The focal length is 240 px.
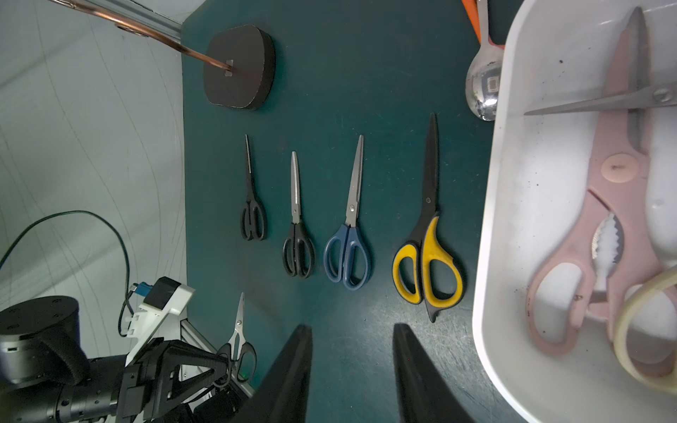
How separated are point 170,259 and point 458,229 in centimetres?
74.6

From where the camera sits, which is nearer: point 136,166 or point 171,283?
point 171,283

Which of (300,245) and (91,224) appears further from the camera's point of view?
(91,224)

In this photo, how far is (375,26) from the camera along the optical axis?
10.41 inches

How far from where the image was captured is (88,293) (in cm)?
55.6

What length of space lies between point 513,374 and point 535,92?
0.592 feet

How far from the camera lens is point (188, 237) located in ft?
1.984

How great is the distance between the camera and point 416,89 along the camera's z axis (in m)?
0.238

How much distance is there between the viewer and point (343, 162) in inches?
11.64

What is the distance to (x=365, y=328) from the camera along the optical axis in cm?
28.0

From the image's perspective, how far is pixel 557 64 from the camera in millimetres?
168

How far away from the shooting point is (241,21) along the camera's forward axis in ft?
1.404

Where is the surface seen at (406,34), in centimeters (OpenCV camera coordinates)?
(6.6, -16.6, 24.4)

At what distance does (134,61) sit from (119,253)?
43.2cm

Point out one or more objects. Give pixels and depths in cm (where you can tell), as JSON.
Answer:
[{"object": "white plastic storage box", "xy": [513, 220]}, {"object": "crossing steel blade", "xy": [585, 104], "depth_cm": 15.4}]

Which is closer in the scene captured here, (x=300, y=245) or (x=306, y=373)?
(x=306, y=373)

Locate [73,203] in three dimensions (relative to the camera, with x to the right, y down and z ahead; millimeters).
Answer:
(-590, -9, 520)

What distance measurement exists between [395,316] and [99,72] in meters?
0.753
